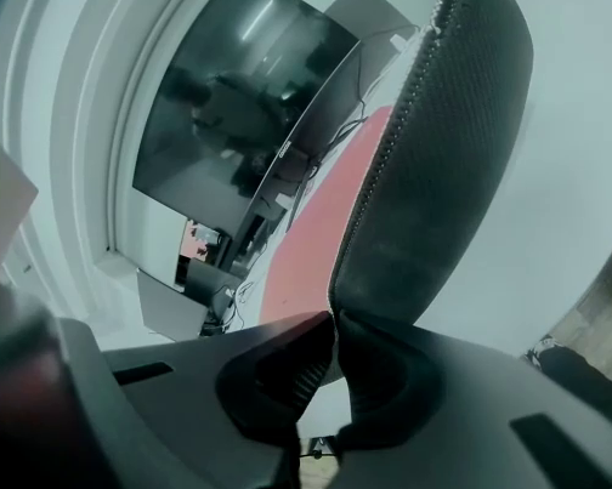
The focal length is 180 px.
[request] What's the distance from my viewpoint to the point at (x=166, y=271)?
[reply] 121.6 cm
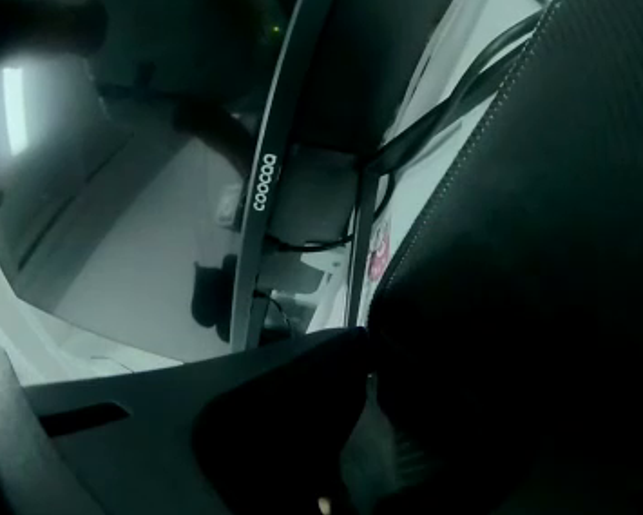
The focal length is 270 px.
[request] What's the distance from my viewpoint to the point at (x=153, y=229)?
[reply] 20.7 cm
